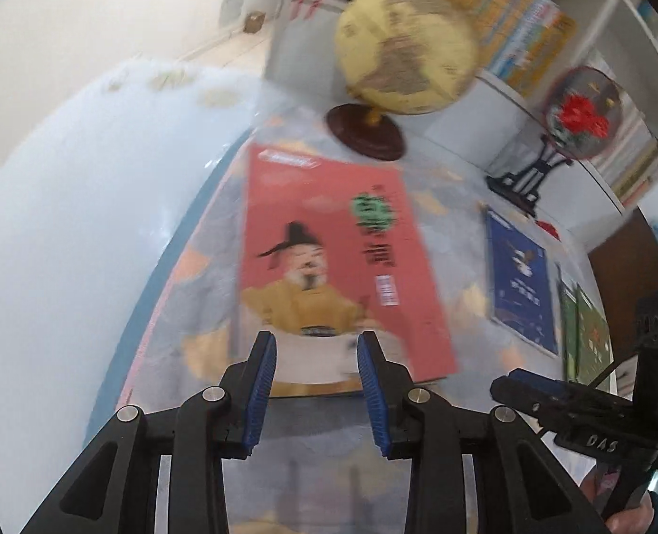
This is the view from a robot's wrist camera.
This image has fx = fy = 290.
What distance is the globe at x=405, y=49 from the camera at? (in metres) 0.237 m
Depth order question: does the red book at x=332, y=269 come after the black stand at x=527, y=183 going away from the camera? no
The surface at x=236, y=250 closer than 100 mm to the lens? no
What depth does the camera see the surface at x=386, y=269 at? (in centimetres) 23.8 cm
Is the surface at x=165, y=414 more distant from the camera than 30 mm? yes
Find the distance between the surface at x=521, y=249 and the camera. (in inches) 16.3 in
